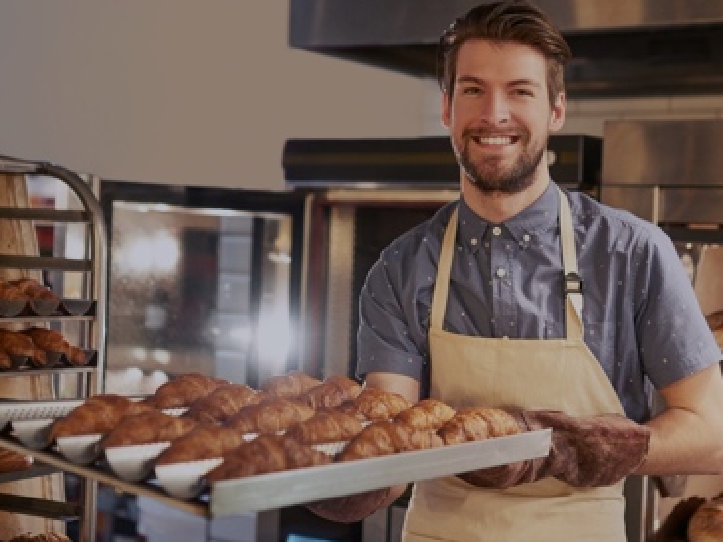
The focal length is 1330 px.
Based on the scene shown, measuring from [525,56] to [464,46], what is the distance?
0.10 metres

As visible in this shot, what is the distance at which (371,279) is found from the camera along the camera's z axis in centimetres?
242

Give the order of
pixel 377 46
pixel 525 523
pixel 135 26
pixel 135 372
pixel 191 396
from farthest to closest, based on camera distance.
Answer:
pixel 135 26, pixel 135 372, pixel 377 46, pixel 525 523, pixel 191 396

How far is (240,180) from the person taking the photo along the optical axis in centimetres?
489

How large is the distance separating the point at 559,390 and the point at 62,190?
2421 mm

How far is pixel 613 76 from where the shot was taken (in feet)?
12.7

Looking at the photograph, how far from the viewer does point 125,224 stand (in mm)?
4312

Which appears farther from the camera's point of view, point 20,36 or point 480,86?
point 20,36

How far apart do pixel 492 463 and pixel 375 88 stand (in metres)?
3.00

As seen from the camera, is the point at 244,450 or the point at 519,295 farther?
the point at 519,295

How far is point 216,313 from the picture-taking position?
4.62 meters

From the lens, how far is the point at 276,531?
12.4 ft

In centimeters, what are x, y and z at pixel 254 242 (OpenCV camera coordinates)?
(-32, -9, 408)

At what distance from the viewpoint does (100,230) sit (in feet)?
8.45

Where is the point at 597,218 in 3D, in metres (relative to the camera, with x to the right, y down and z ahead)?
(0.41, -0.09, 2.27)

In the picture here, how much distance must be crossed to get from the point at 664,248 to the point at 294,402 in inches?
30.5

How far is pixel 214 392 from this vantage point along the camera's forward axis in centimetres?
177

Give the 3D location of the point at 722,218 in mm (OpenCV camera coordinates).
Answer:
(801, -117, 2926)

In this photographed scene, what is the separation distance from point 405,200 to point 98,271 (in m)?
1.15

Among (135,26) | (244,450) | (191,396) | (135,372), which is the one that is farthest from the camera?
(135,26)

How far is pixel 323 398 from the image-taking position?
74.9 inches

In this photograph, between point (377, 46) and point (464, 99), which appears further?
point (377, 46)

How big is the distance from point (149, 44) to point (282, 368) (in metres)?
1.90
